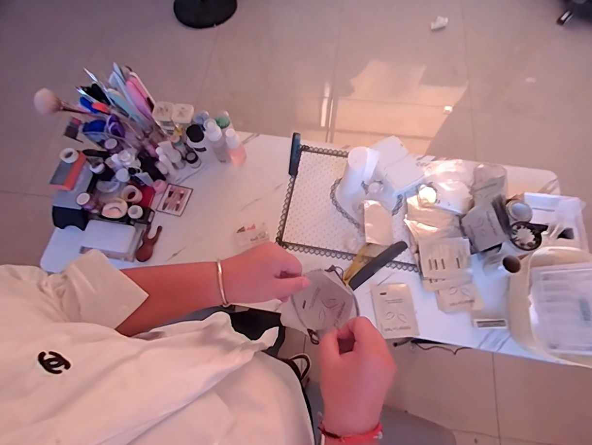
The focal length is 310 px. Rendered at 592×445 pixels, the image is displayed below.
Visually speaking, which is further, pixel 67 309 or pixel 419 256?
pixel 419 256

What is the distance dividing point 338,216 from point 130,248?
50.2cm

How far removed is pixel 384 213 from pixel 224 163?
421 mm

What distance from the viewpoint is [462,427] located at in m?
1.205

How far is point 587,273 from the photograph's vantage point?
1.870 feet

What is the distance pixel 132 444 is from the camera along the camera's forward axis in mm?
199

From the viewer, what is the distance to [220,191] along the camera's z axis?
2.571ft

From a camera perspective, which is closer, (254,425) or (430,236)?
(254,425)

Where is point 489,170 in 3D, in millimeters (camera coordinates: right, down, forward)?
(469, -126, 749)

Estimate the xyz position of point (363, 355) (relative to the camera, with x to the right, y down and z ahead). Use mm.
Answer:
(78, 153, 358)

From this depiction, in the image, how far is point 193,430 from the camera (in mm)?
232

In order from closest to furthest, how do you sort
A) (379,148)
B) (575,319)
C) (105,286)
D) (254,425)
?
(254,425), (105,286), (575,319), (379,148)

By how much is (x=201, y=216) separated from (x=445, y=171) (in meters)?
0.617

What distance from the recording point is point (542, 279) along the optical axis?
0.611m

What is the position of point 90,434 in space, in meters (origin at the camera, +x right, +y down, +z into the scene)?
(-0.125, 0.129, 0.189)

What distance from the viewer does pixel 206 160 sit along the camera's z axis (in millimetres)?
798

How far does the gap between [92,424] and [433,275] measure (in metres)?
0.640

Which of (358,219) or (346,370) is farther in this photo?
(358,219)

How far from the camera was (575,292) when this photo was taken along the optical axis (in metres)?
0.577

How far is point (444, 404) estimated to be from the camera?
1222 mm

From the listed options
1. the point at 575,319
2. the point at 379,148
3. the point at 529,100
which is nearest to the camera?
the point at 575,319

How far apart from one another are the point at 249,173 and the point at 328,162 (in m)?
0.207

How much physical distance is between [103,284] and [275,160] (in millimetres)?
536
